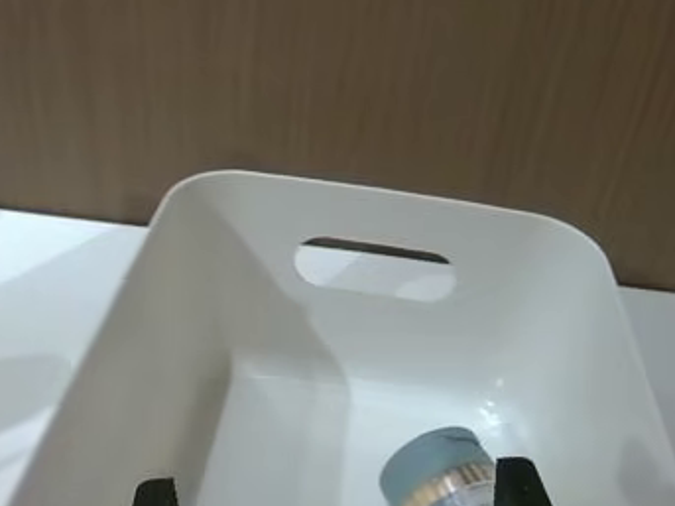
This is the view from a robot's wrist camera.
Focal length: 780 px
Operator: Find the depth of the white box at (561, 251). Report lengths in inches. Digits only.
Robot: 14.2
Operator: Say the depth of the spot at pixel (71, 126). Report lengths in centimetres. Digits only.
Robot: 47.8
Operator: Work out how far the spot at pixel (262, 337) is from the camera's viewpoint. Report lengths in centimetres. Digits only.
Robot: 41.0
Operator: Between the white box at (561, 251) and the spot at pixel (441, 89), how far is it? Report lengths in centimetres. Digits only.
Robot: 13.7
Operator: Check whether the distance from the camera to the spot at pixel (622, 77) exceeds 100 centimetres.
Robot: no
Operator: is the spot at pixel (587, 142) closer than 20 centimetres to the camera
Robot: no
